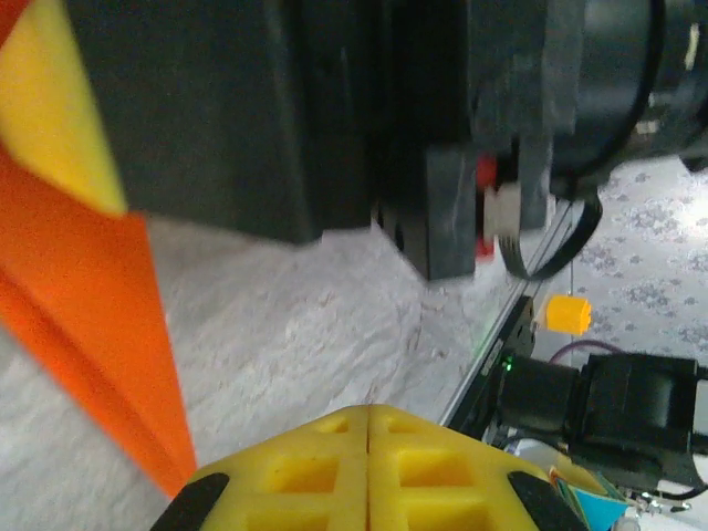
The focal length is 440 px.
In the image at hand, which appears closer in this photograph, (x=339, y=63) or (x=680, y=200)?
(x=339, y=63)

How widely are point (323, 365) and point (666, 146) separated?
0.147 m

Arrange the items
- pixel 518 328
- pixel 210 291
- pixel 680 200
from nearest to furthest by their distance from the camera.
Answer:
pixel 210 291
pixel 518 328
pixel 680 200

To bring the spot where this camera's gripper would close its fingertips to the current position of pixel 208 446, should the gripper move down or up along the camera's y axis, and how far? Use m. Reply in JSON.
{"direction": "down", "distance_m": 0.027}

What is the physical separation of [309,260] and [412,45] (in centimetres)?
11.7

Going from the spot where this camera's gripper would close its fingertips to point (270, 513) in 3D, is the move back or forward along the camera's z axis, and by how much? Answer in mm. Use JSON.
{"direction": "back", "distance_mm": 35}

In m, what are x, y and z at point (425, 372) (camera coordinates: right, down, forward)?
(0.042, 0.068, 0.278)

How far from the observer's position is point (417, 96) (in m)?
0.072

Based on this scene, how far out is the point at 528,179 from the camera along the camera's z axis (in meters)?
0.071

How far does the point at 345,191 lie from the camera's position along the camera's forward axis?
8.7cm

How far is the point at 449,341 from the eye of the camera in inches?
11.98

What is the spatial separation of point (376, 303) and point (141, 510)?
0.132 m

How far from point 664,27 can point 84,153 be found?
11.0 cm

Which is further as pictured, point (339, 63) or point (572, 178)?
point (572, 178)

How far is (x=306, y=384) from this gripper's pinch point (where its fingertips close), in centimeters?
9.8

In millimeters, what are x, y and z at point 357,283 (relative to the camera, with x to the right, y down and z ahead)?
(-1, 8, 208)

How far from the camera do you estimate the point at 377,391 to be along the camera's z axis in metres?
0.234

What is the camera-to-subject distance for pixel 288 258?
0.169 m

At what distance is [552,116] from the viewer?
0.063 meters

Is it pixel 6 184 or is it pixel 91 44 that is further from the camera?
pixel 6 184

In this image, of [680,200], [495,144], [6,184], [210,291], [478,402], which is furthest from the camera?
[680,200]

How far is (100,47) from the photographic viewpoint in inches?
2.63

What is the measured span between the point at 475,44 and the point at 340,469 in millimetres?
63

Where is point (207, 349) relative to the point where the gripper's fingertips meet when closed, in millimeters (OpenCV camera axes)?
(-52, -8, 51)

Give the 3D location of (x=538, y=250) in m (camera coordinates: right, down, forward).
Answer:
(0.195, -0.017, 0.471)

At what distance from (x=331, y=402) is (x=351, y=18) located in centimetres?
16.6

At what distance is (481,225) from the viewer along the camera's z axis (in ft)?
0.249
